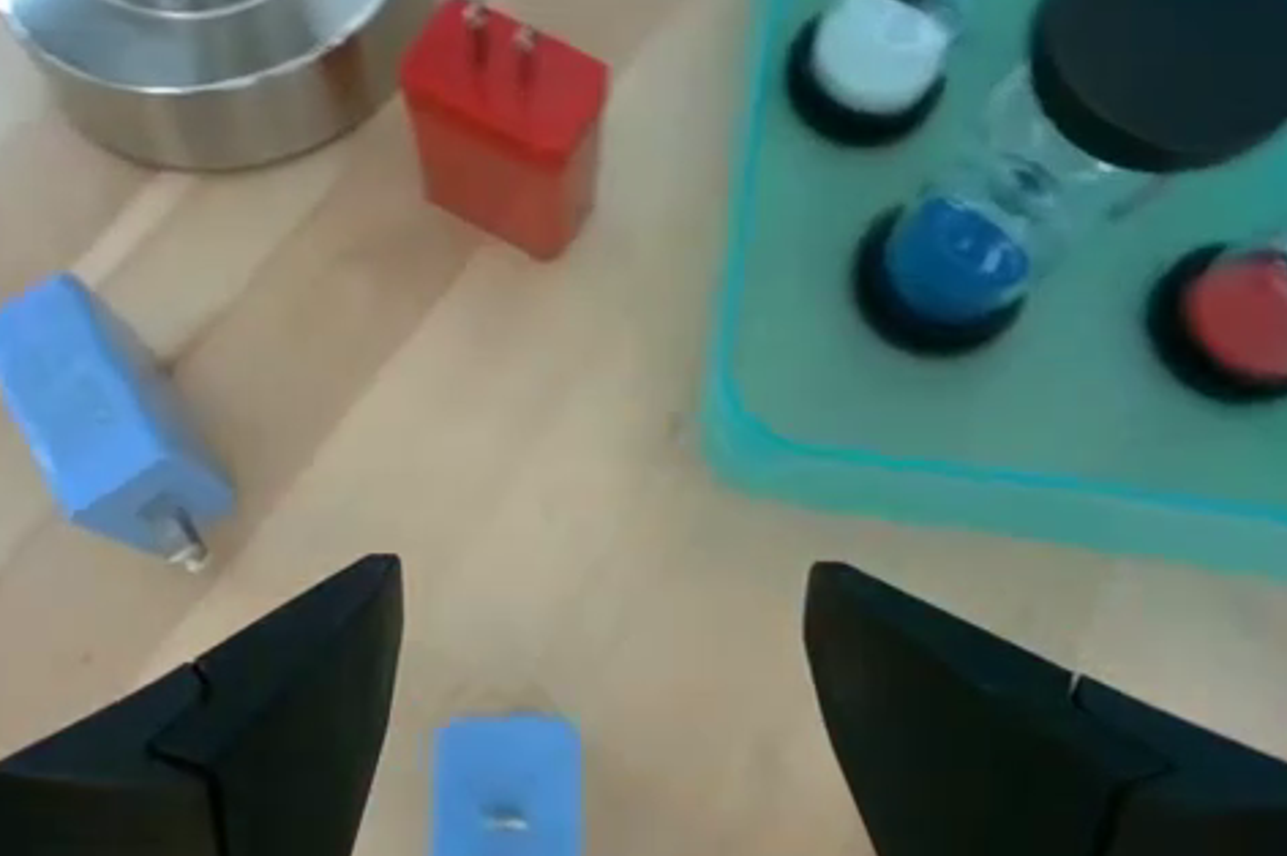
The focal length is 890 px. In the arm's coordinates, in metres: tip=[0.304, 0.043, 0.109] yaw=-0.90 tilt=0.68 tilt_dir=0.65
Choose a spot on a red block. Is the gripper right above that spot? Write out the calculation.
Red block: at (505, 124)
Going straight down, the gripper lands at: (553, 671)
Offset right in the picture ~ -0.012 m
Offset up in the picture ~ 0.119 m
Picture right, in the arm's axes = (cos(yaw), sin(yaw)) = (cos(-0.90), sin(-0.90)) = (0.622, -0.783)
Picture up, in the arm's axes = (-sin(yaw), cos(yaw)) = (0.783, 0.622)
Move = offset right * picture right + offset up * picture up = -0.012 * (0.622, -0.783) + 0.119 * (0.783, 0.622) = (0.086, 0.083) m
Goal = tip + move = (0.304, 0.043) + (0.086, 0.083) = (0.390, 0.126) m
Length of the move = sqrt(0.086**2 + 0.083**2) = 0.120 m
Lined up (within 0.02 m)? 0.120 >= 0.02, so no
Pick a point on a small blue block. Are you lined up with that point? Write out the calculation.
Small blue block: at (505, 821)
Going straight down, the gripper lands at: (553, 671)
Offset right in the picture ~ -0.011 m
Offset up in the picture ~ -0.030 m
Picture right, in the arm's axes = (cos(yaw), sin(yaw)) = (cos(-0.90), sin(-0.90)) = (0.622, -0.783)
Picture up, in the arm's axes = (-sin(yaw), cos(yaw)) = (0.783, 0.622)
Move = offset right * picture right + offset up * picture up = -0.011 * (0.622, -0.783) + (-0.030) * (0.783, 0.622) = (-0.030, -0.010) m
Goal = tip + move = (0.304, 0.043) + (-0.030, -0.010) = (0.274, 0.033) m
Length of the move = sqrt((-0.030)**2 + (-0.010)**2) = 0.032 m
Lined up (within 0.02 m)? 0.032 >= 0.02, so no
